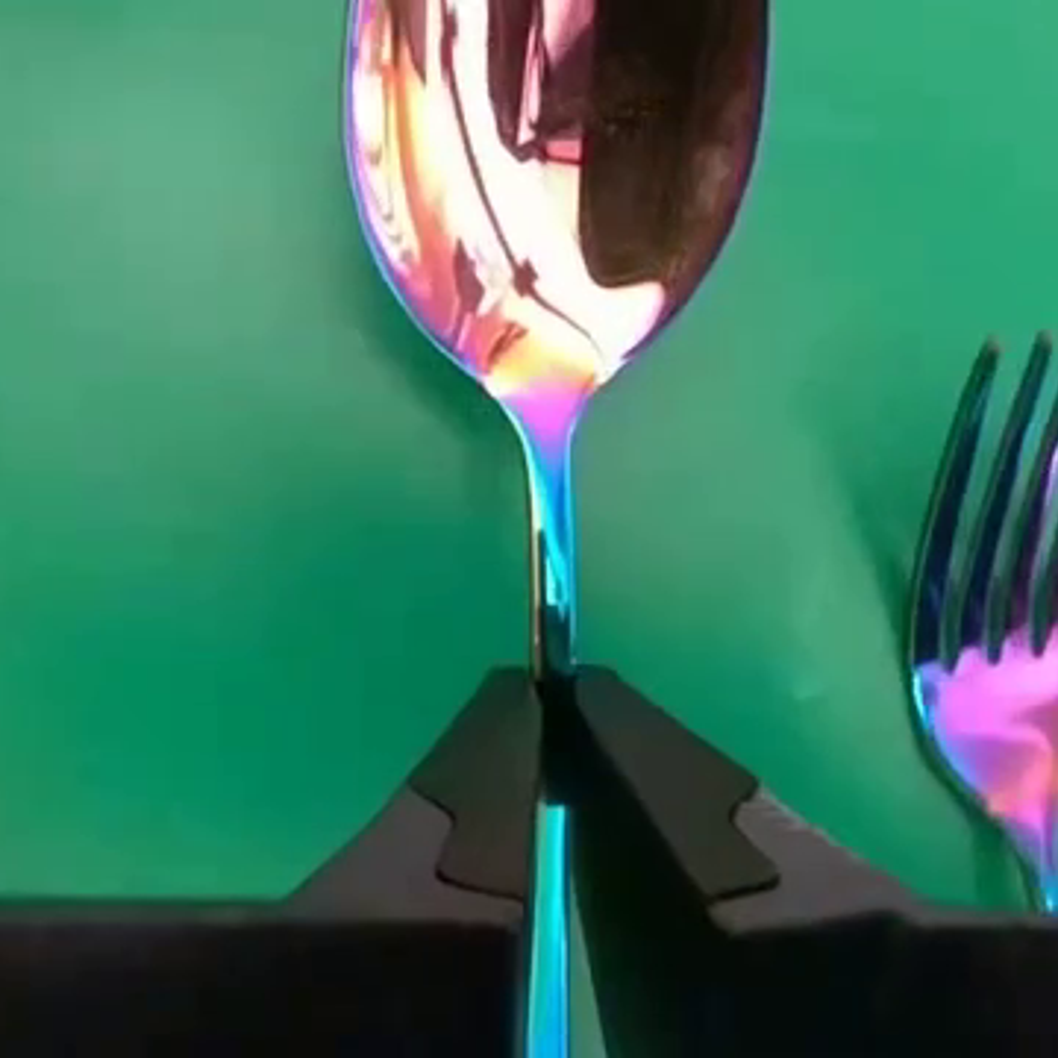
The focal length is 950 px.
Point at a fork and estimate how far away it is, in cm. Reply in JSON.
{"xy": [991, 598], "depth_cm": 12.4}
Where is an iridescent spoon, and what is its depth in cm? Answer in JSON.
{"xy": [553, 116], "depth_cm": 10.2}
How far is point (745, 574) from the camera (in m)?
0.125
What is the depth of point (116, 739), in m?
0.119
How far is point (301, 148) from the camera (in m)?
0.118
